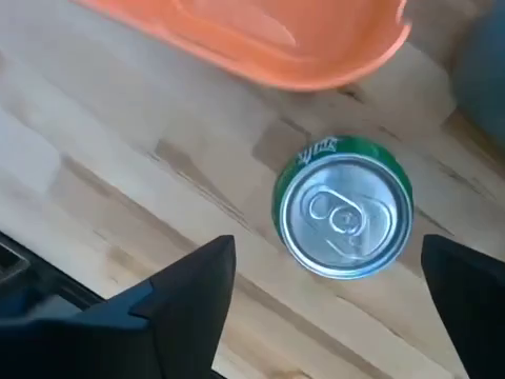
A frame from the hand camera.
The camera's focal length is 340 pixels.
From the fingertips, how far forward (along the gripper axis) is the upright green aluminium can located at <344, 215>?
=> Approximately 3.3 centimeters.
